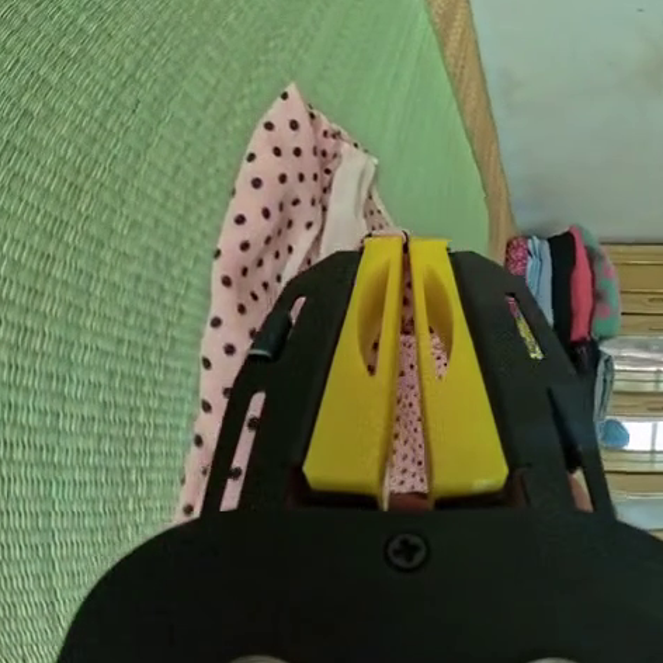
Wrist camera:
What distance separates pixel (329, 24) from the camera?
~27.5 cm
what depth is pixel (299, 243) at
~27.3 cm
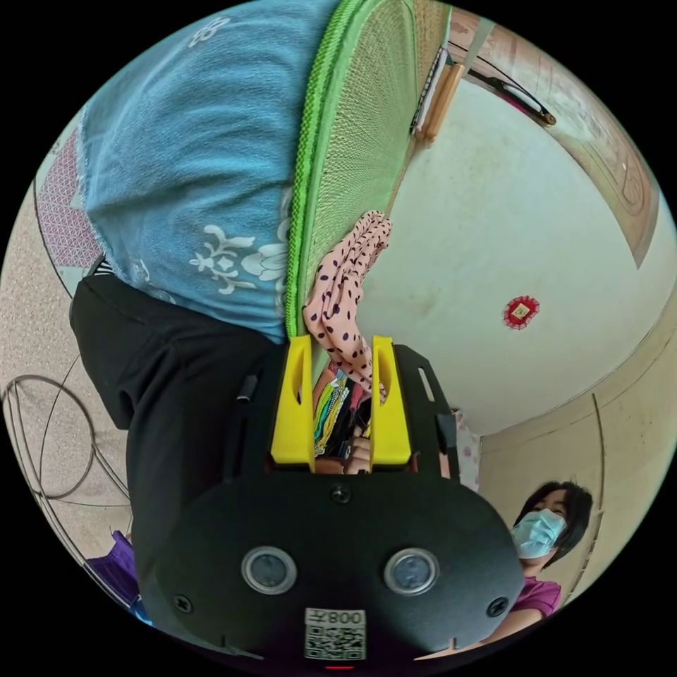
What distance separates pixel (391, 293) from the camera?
~131.0 cm
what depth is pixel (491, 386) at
~167.3 cm
